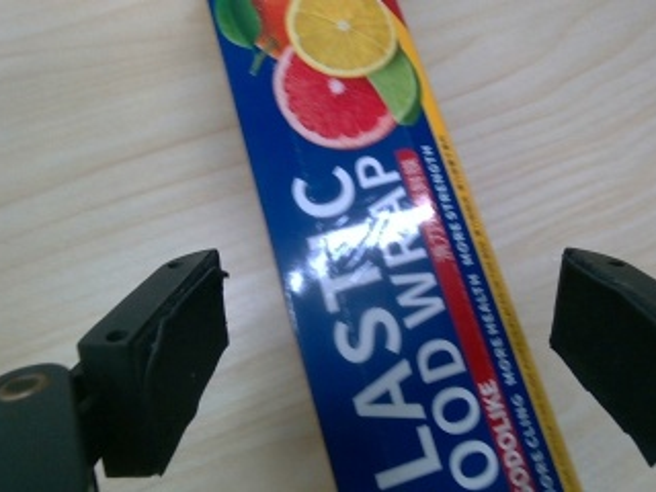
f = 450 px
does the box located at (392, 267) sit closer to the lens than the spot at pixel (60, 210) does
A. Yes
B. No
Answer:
A
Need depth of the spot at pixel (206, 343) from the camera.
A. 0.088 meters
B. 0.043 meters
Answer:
A
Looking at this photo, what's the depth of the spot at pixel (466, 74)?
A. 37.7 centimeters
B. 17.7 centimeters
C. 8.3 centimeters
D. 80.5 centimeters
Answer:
B
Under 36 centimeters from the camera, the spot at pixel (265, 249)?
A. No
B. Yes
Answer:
B
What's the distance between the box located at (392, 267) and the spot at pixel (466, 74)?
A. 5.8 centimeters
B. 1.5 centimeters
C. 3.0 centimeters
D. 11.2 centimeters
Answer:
D
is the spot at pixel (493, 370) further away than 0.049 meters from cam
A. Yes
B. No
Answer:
A
